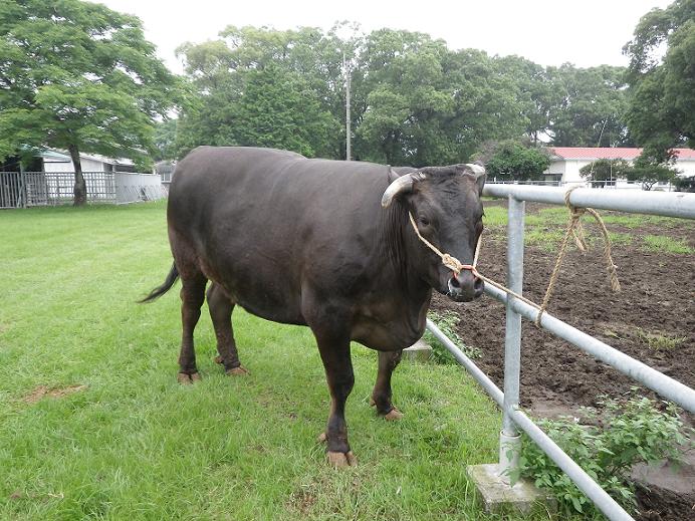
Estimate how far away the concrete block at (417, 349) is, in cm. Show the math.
Opposite edges: (403, 352), (431, 352)
Physical span: about 25.0 cm
Apparent span = 431 - 403 = 28 px
Focal length: about 530 px
Depth = focal length * physical span / apparent span = 530 * 25.0 / 28 = 473.2 cm
